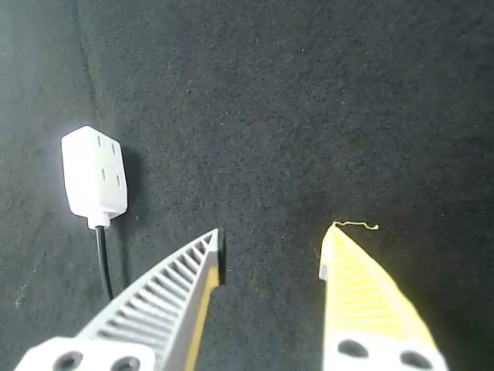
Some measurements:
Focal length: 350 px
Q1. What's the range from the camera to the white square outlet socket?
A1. Around 19.4 cm.

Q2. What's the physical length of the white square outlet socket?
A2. Around 5.8 cm.

